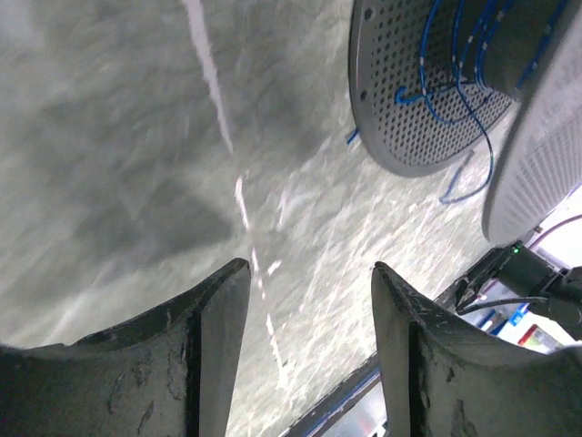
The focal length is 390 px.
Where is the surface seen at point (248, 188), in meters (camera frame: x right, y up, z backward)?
(-0.015, 0.011, -0.150)

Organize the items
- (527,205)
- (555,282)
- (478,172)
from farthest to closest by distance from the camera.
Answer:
(555,282), (478,172), (527,205)

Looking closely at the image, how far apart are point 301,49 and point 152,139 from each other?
0.055 meters

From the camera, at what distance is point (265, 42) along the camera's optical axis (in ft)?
0.387

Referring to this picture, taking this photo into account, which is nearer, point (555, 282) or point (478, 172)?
point (478, 172)

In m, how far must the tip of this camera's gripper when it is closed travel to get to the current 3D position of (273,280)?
0.056

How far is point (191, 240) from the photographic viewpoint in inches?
5.85

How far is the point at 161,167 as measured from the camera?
12.2 centimetres

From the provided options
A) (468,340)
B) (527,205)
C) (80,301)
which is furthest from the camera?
(527,205)

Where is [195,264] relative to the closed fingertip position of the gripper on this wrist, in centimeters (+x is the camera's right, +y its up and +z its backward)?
(-4.4, 0.0, -0.9)

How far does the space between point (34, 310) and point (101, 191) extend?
0.044 meters

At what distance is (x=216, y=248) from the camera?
16.0 cm

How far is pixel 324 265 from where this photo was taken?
0.739 feet

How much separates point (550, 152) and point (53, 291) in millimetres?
170

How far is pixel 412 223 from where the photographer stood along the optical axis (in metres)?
0.271

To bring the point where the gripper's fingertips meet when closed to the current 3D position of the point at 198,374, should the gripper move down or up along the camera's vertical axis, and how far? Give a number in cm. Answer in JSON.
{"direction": "down", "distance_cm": 1.8}

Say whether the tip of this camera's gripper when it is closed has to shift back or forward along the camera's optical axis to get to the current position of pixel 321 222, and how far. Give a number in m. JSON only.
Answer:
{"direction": "forward", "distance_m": 0.048}

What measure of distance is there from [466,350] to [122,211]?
4.03 inches

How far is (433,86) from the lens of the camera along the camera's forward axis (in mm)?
183

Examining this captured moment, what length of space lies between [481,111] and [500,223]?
0.406 ft

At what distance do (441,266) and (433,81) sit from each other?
251 millimetres

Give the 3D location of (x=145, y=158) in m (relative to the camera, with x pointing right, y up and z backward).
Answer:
(-0.042, 0.017, -0.117)

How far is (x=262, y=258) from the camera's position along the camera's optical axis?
18.3 centimetres

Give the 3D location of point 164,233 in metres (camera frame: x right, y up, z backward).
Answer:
(-0.043, -0.005, -0.138)

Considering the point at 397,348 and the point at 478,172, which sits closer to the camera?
the point at 397,348

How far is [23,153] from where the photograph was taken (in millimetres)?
97

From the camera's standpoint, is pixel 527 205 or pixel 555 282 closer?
pixel 527 205
